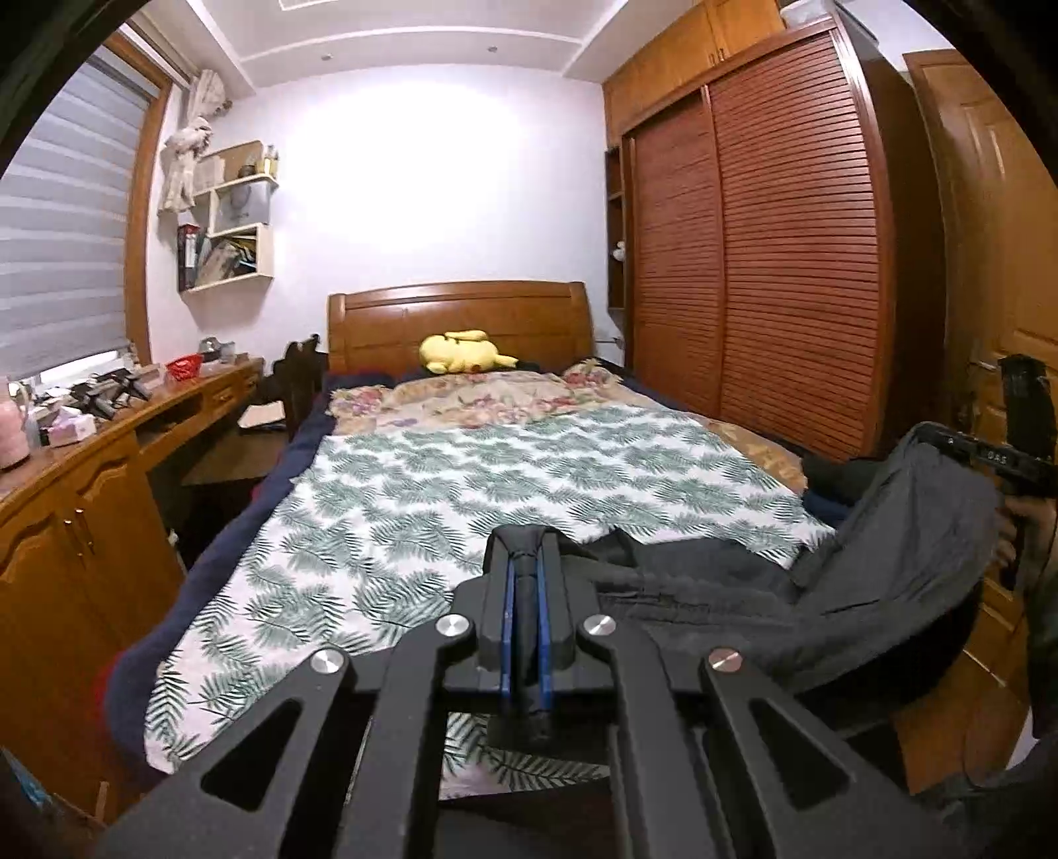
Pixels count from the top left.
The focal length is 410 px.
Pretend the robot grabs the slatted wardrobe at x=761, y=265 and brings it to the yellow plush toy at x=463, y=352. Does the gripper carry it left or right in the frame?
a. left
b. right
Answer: a.
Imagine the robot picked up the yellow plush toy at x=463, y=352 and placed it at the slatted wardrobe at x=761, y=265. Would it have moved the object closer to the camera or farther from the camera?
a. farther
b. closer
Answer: b.
